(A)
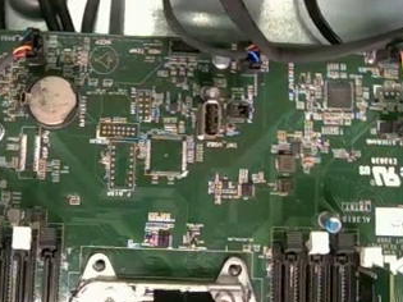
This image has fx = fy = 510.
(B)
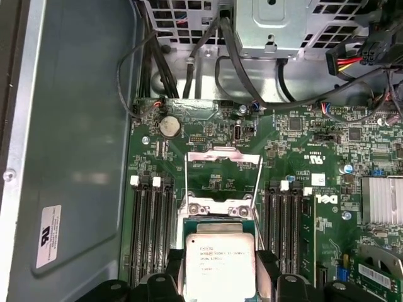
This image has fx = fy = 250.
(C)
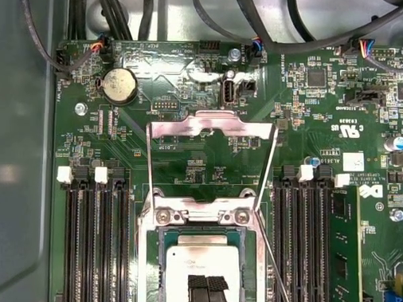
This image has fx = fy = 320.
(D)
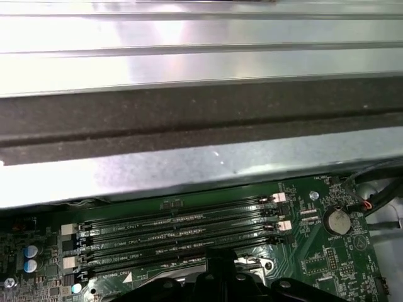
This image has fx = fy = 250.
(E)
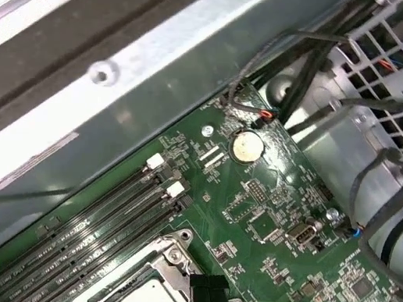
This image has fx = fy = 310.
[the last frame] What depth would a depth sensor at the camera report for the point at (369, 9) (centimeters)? 20.8 centimetres
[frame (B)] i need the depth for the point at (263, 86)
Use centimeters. 26.5 centimetres
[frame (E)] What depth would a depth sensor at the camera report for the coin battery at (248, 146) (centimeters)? 20.2 centimetres
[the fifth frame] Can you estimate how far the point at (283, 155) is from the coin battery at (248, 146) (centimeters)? 2.7 centimetres
